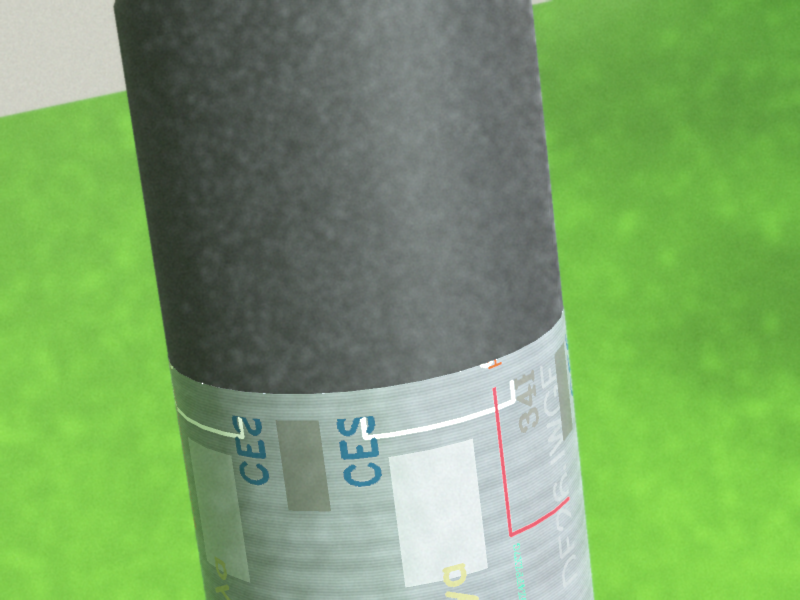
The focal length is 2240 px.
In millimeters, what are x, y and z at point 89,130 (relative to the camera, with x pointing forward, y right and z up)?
(4639, -643, 351)

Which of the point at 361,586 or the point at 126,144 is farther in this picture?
the point at 126,144

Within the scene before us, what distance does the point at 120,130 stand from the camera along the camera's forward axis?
4601 millimetres

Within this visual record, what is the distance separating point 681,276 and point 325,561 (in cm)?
270.9

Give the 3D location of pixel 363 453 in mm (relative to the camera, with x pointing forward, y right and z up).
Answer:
(458, -7, -31)

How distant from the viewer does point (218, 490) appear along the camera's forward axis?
0.478 m

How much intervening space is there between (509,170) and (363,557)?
0.086 metres

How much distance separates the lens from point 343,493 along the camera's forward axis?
0.461 m

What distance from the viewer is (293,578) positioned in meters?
0.471

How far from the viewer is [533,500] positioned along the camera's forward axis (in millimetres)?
476

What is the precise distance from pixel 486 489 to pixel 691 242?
2.867 meters

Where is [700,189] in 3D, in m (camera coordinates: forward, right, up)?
(3.588, 0.481, 0.177)

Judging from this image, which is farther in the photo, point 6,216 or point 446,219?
point 6,216

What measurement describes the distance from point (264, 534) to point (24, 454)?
2329 millimetres

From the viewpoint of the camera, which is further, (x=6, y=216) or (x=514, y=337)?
(x=6, y=216)

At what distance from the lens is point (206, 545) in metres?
0.490

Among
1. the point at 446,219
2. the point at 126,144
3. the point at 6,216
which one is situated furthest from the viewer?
the point at 126,144

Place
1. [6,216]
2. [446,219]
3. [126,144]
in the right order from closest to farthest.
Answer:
[446,219]
[6,216]
[126,144]

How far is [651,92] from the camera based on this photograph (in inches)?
170.77

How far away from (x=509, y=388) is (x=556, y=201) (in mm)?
3172

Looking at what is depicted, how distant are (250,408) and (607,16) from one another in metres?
4.808

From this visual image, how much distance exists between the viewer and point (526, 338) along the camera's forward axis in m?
0.469

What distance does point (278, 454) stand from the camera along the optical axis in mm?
463
